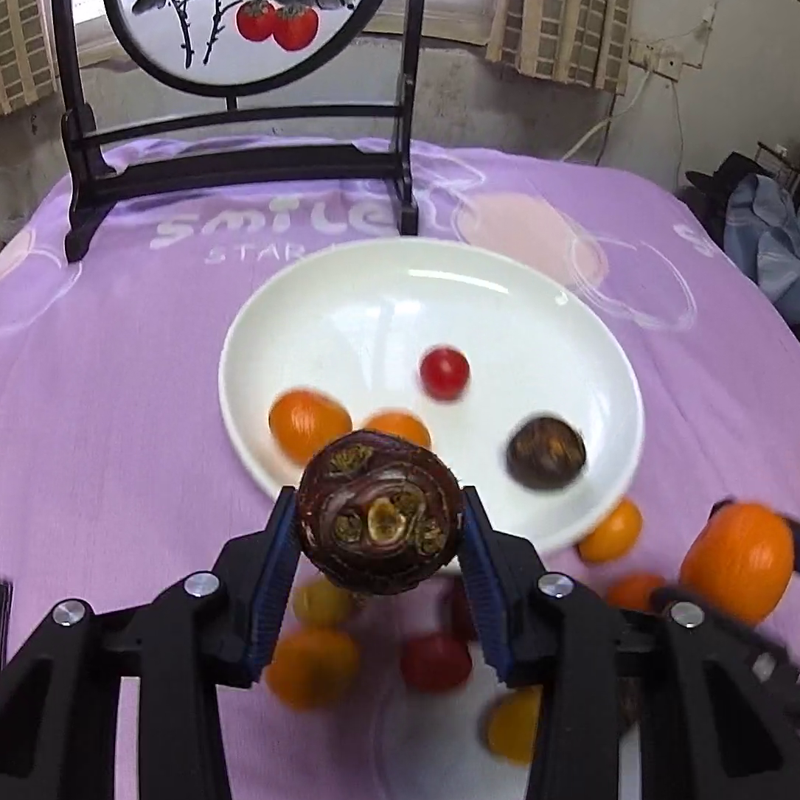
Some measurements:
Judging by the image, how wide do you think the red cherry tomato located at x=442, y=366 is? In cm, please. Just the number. 2.9
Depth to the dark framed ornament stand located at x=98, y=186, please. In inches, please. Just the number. 15.4
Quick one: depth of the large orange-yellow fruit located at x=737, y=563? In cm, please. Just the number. 9.5
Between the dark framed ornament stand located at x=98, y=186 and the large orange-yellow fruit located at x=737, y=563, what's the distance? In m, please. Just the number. 0.574
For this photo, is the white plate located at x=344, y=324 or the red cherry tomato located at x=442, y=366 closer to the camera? red cherry tomato
